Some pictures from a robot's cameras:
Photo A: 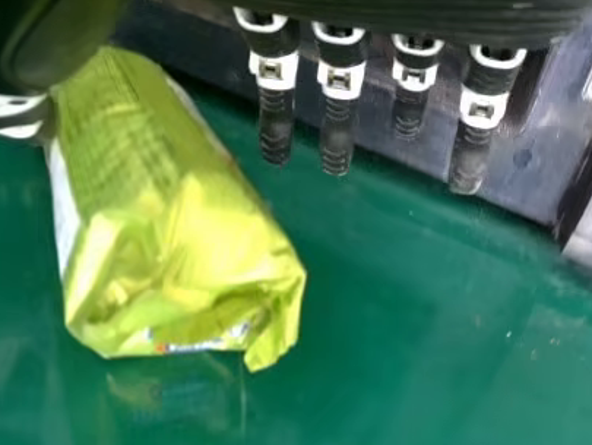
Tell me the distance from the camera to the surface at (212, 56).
0.258 m
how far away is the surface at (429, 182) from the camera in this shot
0.226 m
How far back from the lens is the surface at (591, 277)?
0.194 m
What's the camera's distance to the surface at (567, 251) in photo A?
0.189 m
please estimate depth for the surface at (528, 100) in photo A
0.203 m
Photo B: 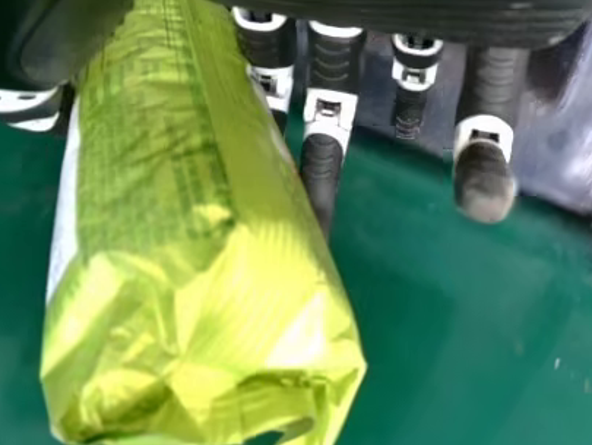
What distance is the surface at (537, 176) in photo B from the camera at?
0.186 m
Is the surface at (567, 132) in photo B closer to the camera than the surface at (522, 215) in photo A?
yep
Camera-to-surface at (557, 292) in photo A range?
0.187 m
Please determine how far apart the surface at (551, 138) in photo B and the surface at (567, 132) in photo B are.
0.006 m
